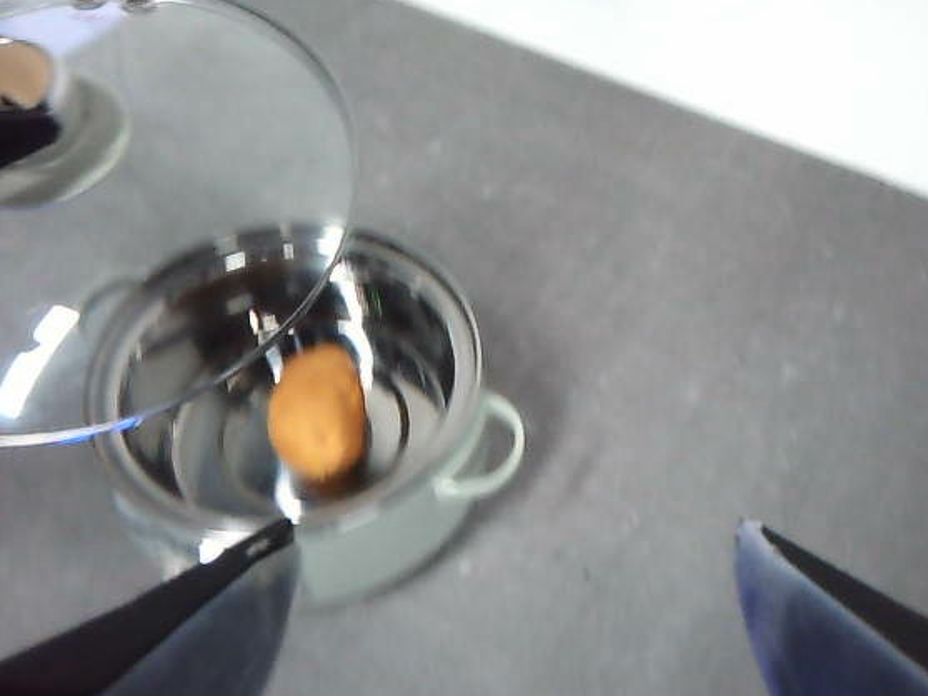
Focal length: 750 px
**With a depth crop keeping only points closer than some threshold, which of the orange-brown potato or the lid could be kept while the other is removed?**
The orange-brown potato.

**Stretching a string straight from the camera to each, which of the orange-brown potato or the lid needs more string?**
The lid.

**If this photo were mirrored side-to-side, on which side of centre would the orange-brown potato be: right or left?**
Right.

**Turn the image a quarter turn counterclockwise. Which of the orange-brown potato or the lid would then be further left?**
The lid.

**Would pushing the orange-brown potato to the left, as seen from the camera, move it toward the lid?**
Yes.

